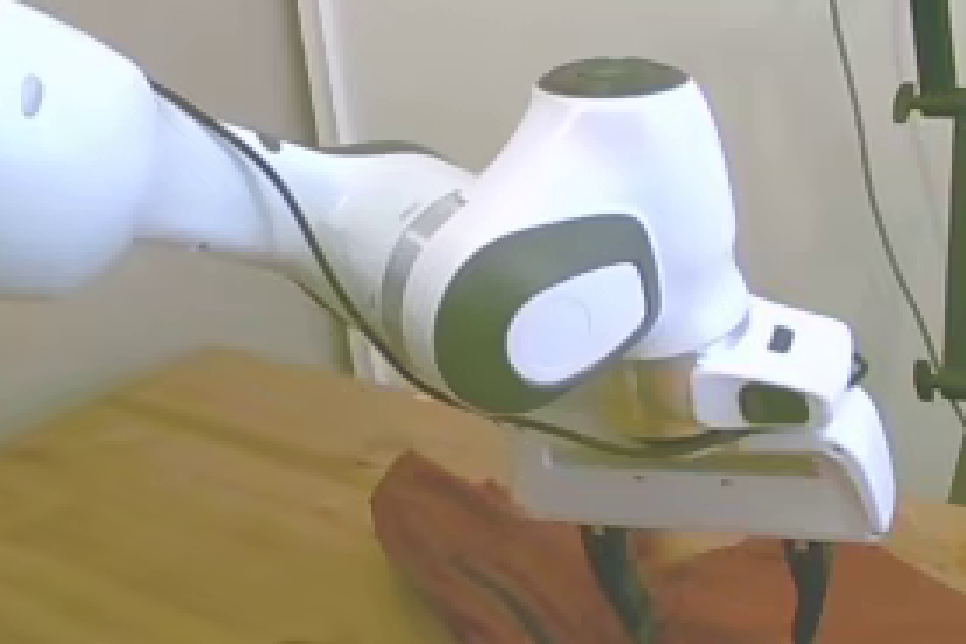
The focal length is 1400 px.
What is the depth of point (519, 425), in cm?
73.6
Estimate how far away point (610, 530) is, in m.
0.753
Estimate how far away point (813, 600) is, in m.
0.719
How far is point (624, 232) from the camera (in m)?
0.601
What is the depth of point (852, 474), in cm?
66.3
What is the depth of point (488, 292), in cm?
58.0
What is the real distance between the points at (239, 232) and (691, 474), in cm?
25.9
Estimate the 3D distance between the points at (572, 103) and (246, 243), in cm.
16.4
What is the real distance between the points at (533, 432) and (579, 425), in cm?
2.7
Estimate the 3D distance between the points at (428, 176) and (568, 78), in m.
0.081
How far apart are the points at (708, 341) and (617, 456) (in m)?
0.101
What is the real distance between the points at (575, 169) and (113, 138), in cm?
21.3
